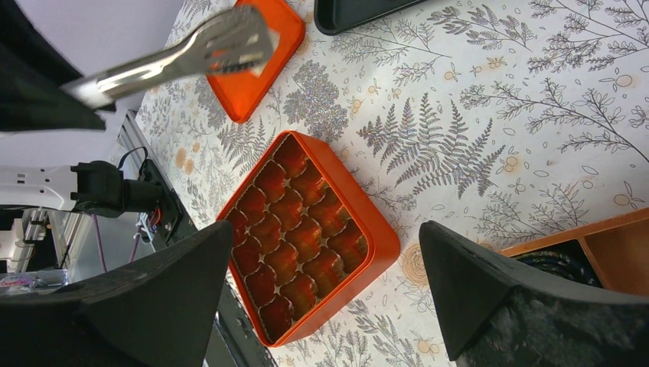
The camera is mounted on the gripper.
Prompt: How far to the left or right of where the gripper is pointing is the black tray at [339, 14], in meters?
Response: Best guess: 0.016 meters to the right.

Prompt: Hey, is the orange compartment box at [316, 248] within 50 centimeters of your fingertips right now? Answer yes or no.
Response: Yes

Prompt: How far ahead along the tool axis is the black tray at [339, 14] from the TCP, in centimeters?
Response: About 36.6 centimeters along the axis.

